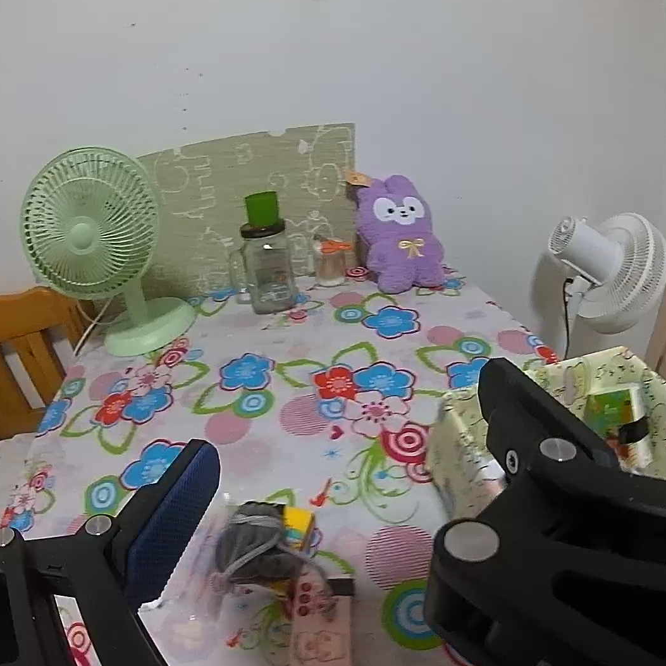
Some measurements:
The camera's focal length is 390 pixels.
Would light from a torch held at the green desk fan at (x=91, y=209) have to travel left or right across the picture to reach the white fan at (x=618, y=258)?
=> right
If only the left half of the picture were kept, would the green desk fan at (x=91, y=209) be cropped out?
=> no
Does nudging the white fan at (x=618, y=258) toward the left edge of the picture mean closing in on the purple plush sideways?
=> yes
